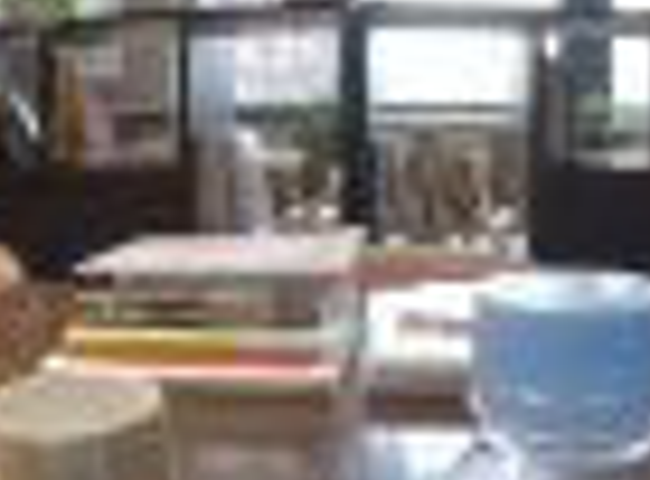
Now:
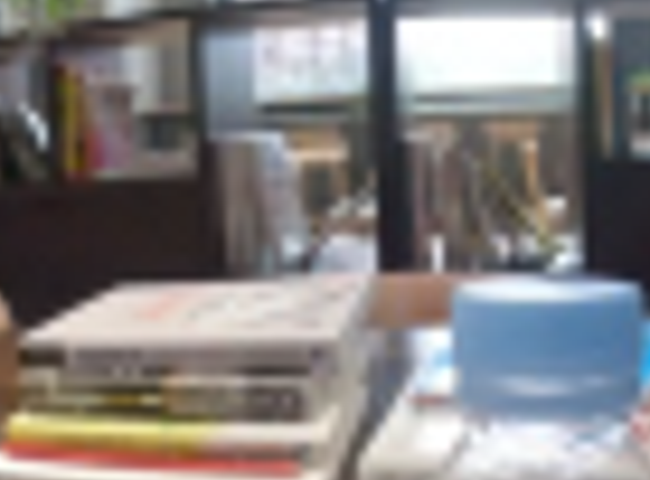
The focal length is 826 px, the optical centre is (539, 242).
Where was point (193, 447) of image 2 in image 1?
[227, 347]
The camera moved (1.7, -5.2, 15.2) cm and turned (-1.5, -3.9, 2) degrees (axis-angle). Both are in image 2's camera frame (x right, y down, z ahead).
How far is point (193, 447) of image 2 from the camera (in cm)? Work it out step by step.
In image 1: (227, 347)
Lens distortion: too large to triangulate
Depth ≈ 45.8 cm
